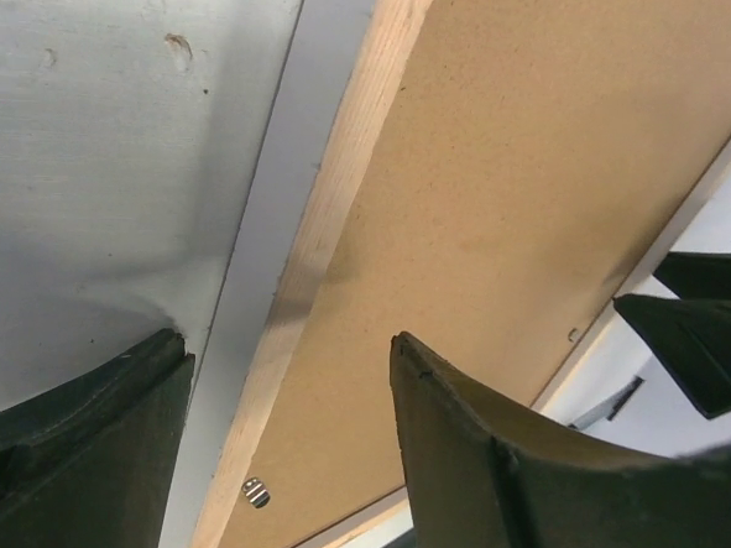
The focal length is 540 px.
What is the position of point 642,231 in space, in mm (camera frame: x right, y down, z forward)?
(168, -26, 347)

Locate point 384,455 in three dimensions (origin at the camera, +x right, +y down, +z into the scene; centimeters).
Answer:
(0.9, 9.6, 28.4)

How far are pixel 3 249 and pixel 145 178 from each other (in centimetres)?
3.1

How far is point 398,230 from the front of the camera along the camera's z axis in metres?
0.171

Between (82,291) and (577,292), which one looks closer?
(82,291)

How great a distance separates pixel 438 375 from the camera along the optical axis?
4.25 inches

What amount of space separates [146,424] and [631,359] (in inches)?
28.01

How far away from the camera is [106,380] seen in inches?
3.80

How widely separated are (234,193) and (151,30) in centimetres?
4.4

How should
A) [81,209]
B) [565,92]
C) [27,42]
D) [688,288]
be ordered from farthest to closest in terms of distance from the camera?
[688,288] > [565,92] > [81,209] > [27,42]

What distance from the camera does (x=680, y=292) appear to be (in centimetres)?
39.6

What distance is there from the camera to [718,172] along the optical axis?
354 mm

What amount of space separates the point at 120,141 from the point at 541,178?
162 mm

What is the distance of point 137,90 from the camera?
0.098 m

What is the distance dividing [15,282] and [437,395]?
0.288 feet

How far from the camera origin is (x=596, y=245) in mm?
305

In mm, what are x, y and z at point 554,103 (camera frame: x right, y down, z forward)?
(63, -58, 190)

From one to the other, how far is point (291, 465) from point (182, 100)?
0.164 m

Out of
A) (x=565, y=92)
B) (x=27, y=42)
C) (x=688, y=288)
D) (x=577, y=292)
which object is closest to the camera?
(x=27, y=42)

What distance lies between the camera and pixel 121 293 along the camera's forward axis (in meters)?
0.123

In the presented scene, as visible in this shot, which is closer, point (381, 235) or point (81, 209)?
point (81, 209)

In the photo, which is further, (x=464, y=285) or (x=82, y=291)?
(x=464, y=285)

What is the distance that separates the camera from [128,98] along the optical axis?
97 mm
